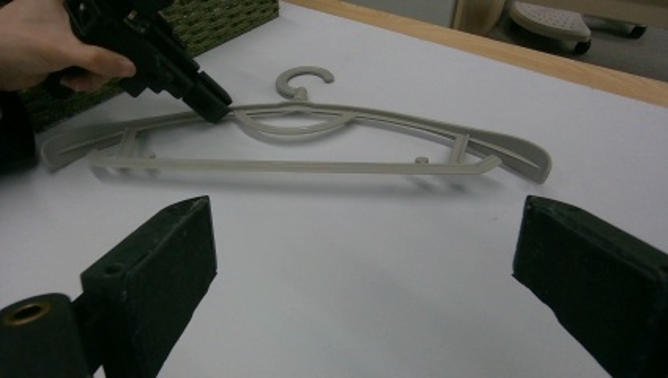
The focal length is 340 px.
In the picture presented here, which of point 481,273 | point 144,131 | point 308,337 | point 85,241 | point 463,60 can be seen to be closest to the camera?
point 308,337

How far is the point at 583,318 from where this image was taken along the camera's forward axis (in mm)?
76

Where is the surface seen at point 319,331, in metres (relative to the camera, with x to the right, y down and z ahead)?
(-0.008, 0.083, 0.199)

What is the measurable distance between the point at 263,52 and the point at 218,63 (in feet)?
0.192

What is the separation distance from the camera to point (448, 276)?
21.8cm

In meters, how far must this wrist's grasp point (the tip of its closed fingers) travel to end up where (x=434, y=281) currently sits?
0.129

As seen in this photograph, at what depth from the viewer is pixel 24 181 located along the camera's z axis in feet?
0.974

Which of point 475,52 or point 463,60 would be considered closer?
point 463,60

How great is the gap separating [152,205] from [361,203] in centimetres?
16.6

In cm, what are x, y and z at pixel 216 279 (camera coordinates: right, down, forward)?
(-7.7, 6.0, 22.4)

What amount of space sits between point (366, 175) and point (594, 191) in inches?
6.83

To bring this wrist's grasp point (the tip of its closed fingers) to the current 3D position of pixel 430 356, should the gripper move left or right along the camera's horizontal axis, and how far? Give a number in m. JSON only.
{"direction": "right", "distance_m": 0.044}

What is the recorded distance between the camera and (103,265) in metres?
0.062

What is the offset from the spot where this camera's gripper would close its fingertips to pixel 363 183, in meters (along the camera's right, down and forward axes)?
(0.015, -0.011, 0.164)

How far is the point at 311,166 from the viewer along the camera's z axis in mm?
281

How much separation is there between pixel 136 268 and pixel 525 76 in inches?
16.33

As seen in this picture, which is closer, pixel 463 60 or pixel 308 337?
pixel 308 337

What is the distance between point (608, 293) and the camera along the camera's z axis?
0.070m

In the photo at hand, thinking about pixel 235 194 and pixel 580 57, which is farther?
pixel 580 57

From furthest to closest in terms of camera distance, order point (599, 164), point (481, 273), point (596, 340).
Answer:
1. point (599, 164)
2. point (481, 273)
3. point (596, 340)

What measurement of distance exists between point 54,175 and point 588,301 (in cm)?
37.9

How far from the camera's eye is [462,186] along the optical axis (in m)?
0.268

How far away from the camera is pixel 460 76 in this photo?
37.4cm

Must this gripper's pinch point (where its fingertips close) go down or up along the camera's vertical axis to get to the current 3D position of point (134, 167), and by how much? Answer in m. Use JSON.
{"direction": "up", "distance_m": 0.024}

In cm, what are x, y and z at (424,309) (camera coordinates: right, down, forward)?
(5.5, 7.2, 20.4)

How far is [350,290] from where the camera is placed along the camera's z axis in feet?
0.706

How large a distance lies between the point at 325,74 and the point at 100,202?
0.250 meters
